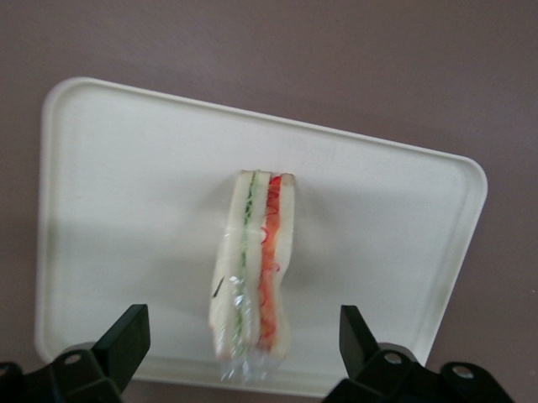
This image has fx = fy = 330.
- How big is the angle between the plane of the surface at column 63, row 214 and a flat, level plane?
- 1°
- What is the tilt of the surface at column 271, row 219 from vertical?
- 42°
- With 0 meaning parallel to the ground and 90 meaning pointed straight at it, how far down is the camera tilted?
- 76°
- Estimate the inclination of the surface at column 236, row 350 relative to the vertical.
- 75°
